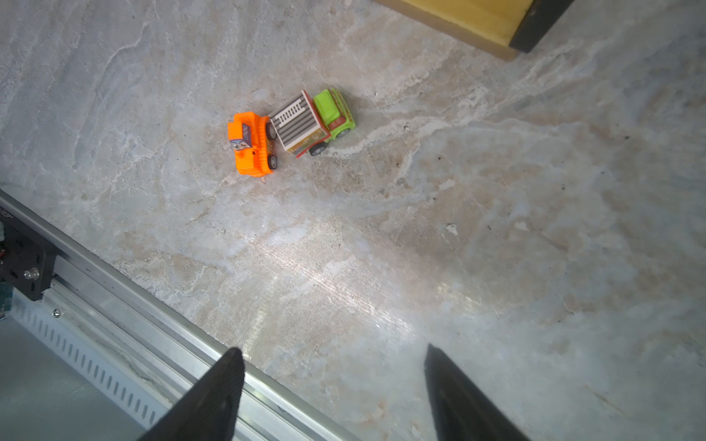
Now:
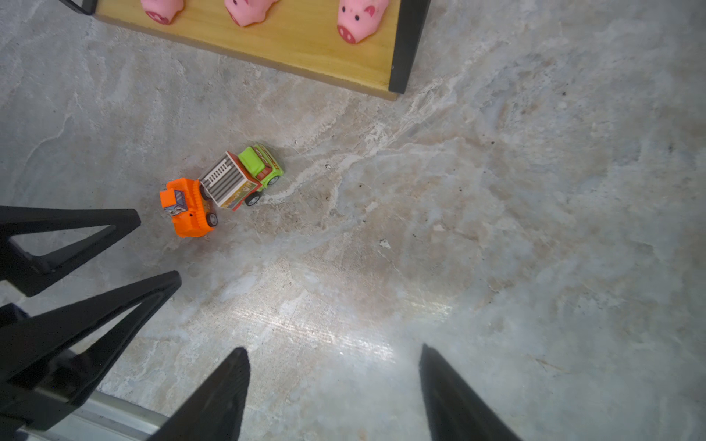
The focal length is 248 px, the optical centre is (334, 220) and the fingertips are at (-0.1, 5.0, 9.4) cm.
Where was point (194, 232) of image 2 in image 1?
[253, 171]
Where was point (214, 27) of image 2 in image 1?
out of view
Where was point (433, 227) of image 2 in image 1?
[515, 223]
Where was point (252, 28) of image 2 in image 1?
out of view
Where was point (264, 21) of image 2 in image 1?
out of view
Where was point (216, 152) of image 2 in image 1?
[287, 89]
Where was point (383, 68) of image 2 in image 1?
[507, 15]
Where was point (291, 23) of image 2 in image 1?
out of view
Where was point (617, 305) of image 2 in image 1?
out of view
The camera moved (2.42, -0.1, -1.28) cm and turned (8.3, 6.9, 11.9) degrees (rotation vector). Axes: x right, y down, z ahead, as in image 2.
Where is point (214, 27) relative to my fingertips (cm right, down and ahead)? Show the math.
Match in image 1: out of view, so can't triangulate
Depth by eye ≈ 20.6 cm
Right of the camera ≈ -10.0 cm
Down from the camera ≈ -15.1 cm
Offset = (right, down, depth) - fingertips = (-10.0, -15.1, 20.6) - (-0.1, 5.0, 9.4) = (-9.9, -20.1, 11.2) cm
Between the fingers? no
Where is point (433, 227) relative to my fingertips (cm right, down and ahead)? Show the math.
Match in image 1: (515, 223)
Lens distortion: small
Without the rotation = (515, 223) rotated by (-8.3, -6.9, -11.9) degrees = (474, 225)
Shift in x = 474 - 433 = 41 px
Pixels from centre = 474 - 334 = 140 px
Depth = (focal length * move right - pixels from centre * move ahead) / shift = (248 * 2.42 - 140 * (-1.28)) / 41 = (600.16 - (-179.2)) / 41 = 779.36 / 41 = 19.0 cm
Right of the camera = (x - centre x) * depth / focal length = (433 - 334) * 19.0 / 248 = 7.6 cm
Down from the camera = (y - centre y) * depth / focal length = (227 - 220) * 19.0 / 248 = 0.5 cm
Offset = (right, down, depth) - fingertips = (7.6, 0.5, 19.0) - (-0.1, 5.0, 9.4) = (7.7, -4.5, 9.6) cm
Between the fingers? no
